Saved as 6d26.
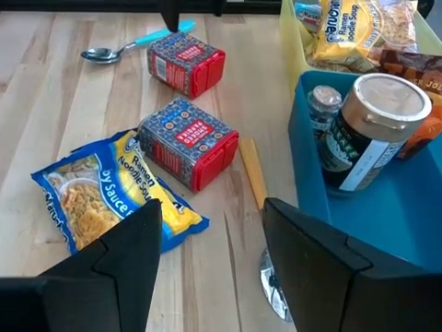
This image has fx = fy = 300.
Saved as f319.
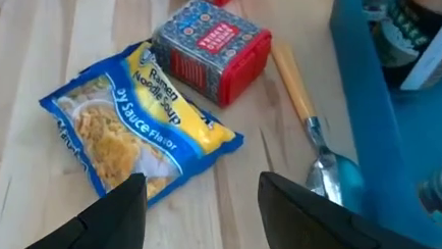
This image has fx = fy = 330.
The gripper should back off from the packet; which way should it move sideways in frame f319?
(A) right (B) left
A

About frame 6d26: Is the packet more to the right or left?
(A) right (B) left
B

